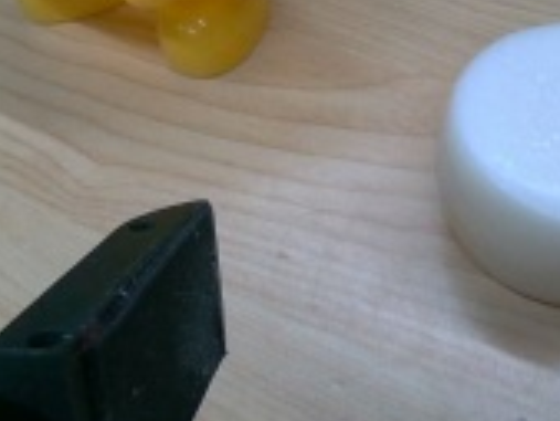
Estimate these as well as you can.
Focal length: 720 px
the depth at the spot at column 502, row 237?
That's 145mm.
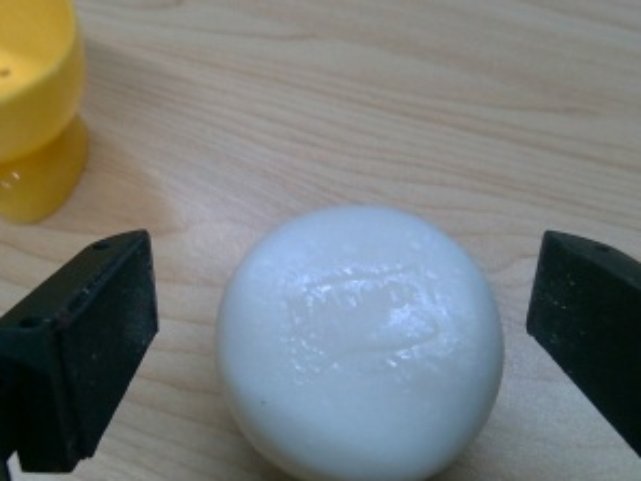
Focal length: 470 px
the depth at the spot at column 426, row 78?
That's 187mm.
